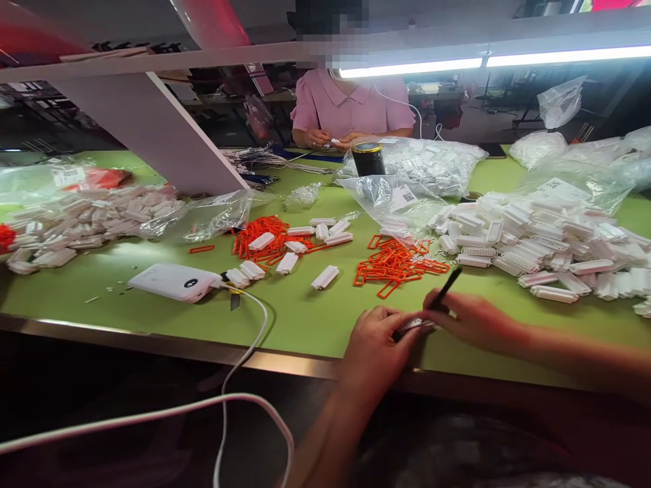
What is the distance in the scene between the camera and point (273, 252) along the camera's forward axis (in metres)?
0.51

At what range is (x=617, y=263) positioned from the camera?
9.00 inches

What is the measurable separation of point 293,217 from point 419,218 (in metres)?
0.32

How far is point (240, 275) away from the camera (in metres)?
0.46

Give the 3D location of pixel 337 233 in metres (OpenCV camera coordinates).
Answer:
(0.027, -0.030, 0.478)

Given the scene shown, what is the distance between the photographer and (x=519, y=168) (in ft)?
1.79

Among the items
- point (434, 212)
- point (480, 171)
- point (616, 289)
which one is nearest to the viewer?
point (616, 289)

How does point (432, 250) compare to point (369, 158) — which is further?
point (369, 158)

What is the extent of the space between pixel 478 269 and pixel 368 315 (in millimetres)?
213

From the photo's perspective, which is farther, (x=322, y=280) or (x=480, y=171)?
(x=480, y=171)

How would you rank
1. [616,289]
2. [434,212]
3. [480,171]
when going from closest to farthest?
[616,289], [434,212], [480,171]

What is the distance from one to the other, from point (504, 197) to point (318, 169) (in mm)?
595

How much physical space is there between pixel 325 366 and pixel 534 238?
413mm

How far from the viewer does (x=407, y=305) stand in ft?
1.04

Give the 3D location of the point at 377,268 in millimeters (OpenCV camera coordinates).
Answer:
(90, 58, 382)

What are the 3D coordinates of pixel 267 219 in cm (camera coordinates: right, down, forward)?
(-13.0, -7.6, 59.0)

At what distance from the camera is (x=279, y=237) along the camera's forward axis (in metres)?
0.53

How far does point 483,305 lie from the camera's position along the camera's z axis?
0.21 meters

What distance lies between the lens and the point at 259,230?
1.825 feet

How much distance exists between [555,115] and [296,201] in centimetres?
77.1

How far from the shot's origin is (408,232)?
0.39 m

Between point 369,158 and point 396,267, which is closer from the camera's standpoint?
point 396,267

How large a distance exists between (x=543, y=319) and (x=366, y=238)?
1.127 feet
